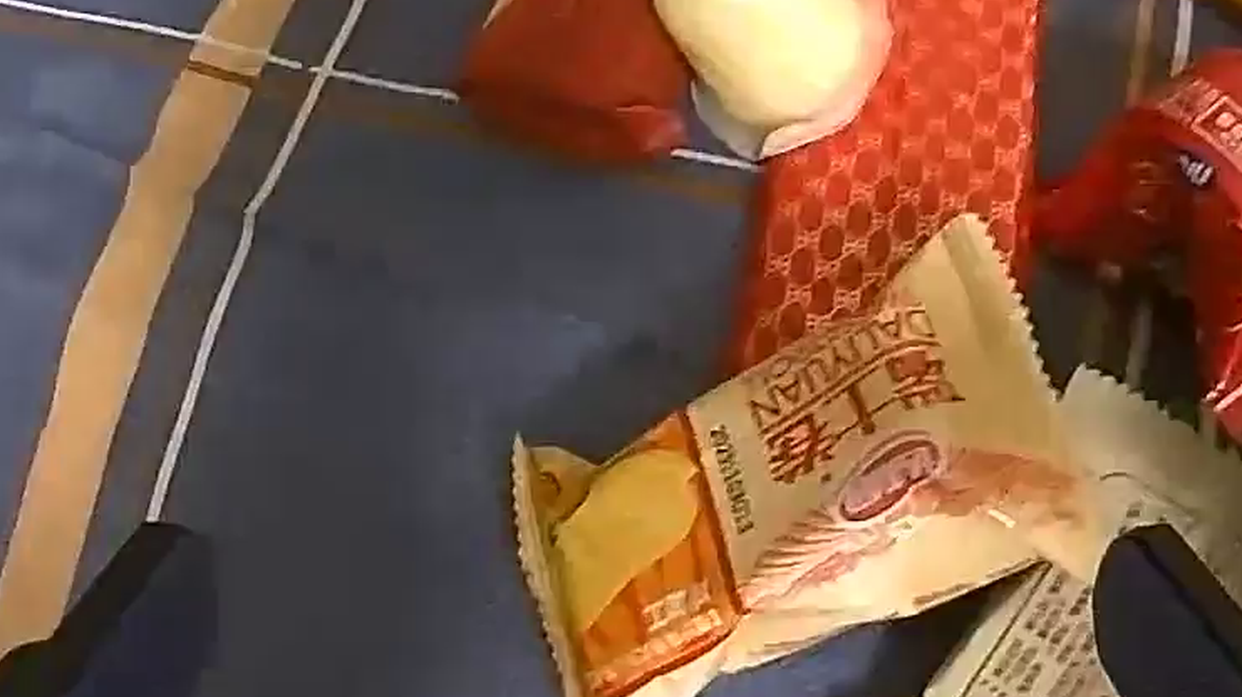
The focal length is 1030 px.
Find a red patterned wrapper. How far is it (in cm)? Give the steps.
Location: (941, 141)
Edges: (808, 147), (1032, 170)
Span in pixels = sqrt((1032 - 808)^2 + (170 - 147)^2) = 225 px
Real span ≈ 4.7 cm
Distance from the camera = focal length * real span / span in pixels = 1030 * 4.7 / 225 = 21.5 cm
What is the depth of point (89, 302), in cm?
24.2
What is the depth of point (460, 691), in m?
0.191
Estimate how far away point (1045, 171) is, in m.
0.208
